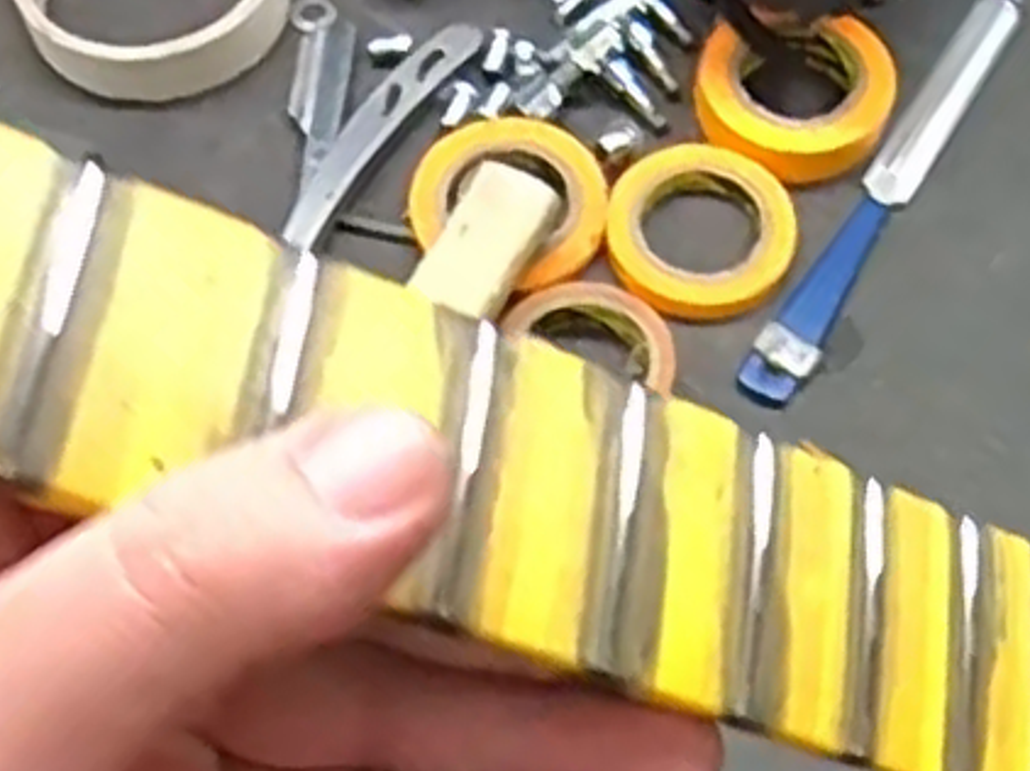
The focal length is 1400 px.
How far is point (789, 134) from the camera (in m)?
0.433
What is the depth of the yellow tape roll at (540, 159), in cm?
42.5
